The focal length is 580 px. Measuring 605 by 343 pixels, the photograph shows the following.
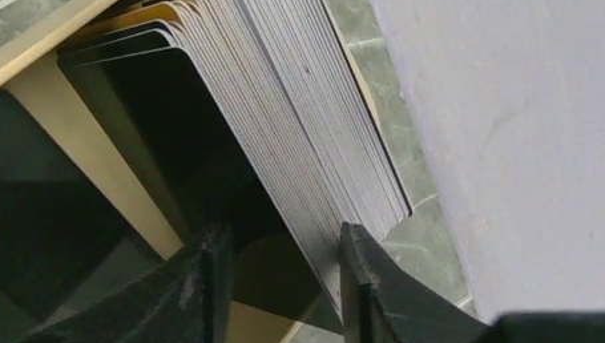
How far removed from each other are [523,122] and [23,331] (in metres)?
0.19

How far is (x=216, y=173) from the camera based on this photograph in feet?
0.46

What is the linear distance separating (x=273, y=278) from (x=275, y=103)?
0.172ft

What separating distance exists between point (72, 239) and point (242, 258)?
4.7 centimetres

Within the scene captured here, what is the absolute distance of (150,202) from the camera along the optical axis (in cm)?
17.4

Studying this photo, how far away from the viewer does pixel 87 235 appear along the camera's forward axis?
16.3cm

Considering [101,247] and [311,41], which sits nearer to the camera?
[311,41]

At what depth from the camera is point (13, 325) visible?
15.3cm

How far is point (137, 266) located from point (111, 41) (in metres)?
0.07

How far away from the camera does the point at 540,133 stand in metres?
0.23

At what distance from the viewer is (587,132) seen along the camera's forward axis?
0.692 feet

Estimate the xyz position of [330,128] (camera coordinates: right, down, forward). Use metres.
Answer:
(0.007, -0.010, 0.139)

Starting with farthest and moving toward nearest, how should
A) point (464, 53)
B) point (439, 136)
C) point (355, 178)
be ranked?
point (439, 136) > point (464, 53) > point (355, 178)

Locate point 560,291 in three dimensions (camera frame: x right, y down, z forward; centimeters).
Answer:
(12.0, 5.6, 26.7)

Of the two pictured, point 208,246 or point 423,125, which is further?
point 423,125

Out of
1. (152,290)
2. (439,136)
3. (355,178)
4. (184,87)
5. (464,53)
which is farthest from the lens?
(439,136)

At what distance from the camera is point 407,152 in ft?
0.86

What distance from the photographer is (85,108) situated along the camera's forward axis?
0.519 ft

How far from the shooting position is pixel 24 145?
14.9cm

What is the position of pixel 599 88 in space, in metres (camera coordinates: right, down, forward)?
(0.103, -0.029, 0.198)

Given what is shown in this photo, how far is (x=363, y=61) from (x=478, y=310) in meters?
0.16

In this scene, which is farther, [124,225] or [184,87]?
[124,225]
